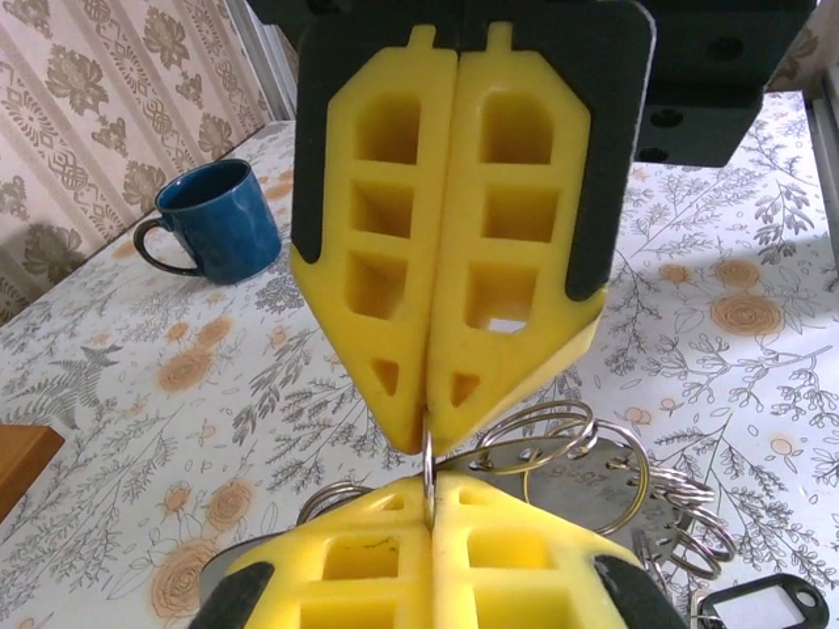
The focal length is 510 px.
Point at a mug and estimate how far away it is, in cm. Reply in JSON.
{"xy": [210, 220], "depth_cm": 42.5}
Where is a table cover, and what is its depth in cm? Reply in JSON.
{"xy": [734, 236], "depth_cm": 37.3}
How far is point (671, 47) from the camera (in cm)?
9.5
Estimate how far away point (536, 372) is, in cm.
7.9
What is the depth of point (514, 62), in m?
0.072
